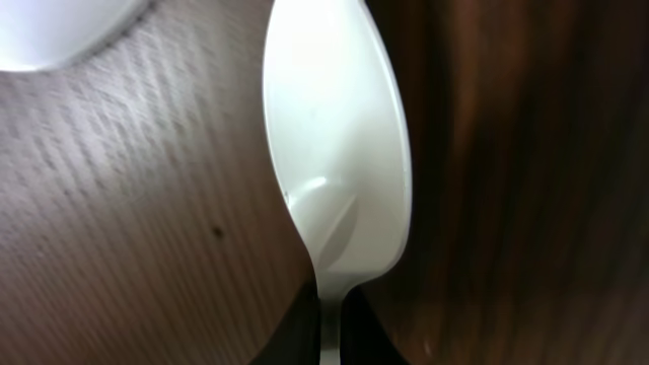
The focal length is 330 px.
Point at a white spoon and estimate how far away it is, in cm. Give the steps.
Location: (337, 132)
Opposite edges: (281, 187), (410, 160)
Span in the image = √((410 - 281)² + (187 - 160)²) = 132 px
True span ≈ 3.2 cm
Depth = focal length · true span / span in the image = 330 · 3.2 / 132 = 8.0 cm
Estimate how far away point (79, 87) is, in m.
0.074
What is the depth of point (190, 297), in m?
0.104
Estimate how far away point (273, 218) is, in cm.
9.0
